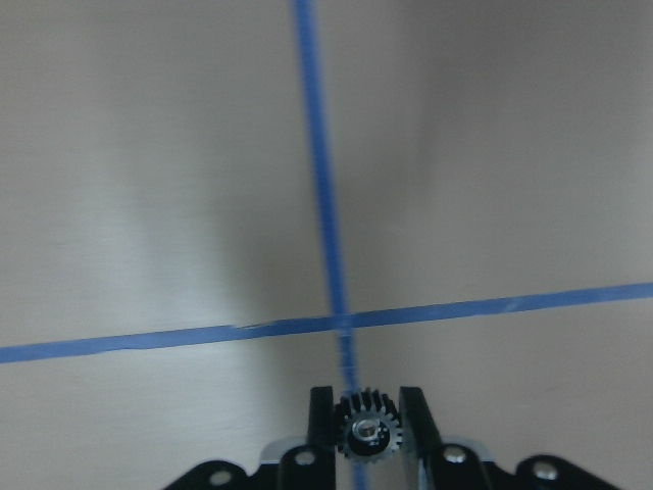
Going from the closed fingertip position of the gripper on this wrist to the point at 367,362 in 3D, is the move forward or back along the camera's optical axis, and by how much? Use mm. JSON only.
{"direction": "forward", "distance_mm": 132}

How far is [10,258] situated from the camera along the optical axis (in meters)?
0.259

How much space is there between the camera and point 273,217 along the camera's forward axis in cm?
26.3

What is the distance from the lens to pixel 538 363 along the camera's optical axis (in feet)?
0.988

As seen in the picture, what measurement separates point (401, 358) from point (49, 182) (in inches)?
8.77

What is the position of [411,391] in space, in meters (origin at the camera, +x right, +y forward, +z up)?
(0.026, 0.150, -0.046)

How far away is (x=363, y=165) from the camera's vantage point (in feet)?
0.850

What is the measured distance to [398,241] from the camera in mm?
272

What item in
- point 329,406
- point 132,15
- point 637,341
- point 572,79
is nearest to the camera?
point 329,406

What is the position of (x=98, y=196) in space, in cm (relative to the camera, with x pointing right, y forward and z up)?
(-12.3, 25.3, 2.7)

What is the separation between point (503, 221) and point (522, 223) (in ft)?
0.039

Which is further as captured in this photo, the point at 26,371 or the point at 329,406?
the point at 26,371

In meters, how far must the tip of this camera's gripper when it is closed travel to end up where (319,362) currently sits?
0.132

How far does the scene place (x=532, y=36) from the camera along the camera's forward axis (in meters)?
0.247

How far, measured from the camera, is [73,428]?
0.290m

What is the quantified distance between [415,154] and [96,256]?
0.607ft

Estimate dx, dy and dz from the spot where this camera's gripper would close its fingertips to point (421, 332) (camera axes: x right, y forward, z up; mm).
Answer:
(44, 129, 5)

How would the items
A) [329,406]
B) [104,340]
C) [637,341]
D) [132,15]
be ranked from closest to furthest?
[329,406]
[132,15]
[104,340]
[637,341]

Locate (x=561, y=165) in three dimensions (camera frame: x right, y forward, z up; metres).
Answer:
(0.131, 0.267, 0.046)

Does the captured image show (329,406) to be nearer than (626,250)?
Yes

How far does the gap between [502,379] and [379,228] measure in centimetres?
13.0

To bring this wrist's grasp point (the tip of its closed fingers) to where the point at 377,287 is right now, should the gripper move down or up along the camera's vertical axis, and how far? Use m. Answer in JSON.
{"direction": "up", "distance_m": 0.034}

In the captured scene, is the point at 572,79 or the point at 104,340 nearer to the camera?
the point at 572,79

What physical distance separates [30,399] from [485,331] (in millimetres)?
279

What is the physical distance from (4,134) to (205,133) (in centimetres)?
10.1

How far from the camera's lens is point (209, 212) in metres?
0.260

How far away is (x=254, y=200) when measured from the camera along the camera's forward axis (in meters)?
0.260
